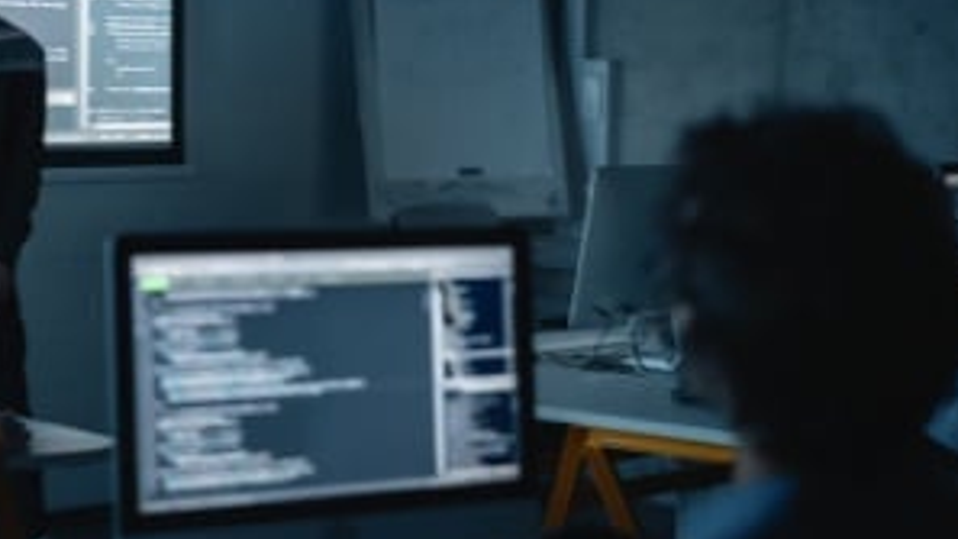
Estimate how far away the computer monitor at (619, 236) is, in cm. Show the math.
Endpoints: (624, 164), (613, 323)
Physical size ≈ 33.0 cm
Apparent size = √((624 − 613)² + (323 − 164)²) = 159 px
Focal length ≈ 2000 px
Depth = focal length × physical size / apparent size = 2000 × 33.0 / 159 = 415.1 cm
